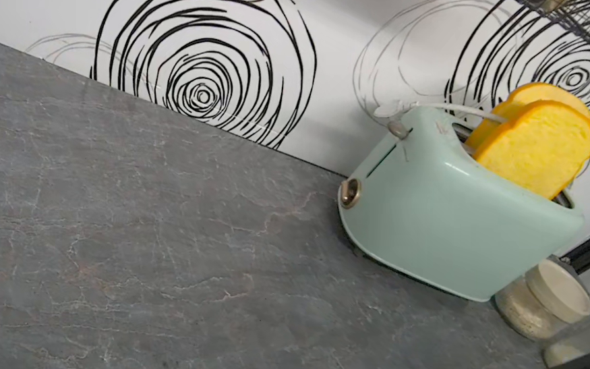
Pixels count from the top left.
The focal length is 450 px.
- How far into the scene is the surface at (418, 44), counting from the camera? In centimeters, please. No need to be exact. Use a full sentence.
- The surface at (418, 44) appears at a camera distance of 68 centimeters.
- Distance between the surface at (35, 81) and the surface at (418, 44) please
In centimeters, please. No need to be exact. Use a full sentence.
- The Euclidean distance from the surface at (35, 81) to the surface at (418, 44) measures 50 centimeters.
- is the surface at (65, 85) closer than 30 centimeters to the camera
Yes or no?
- no
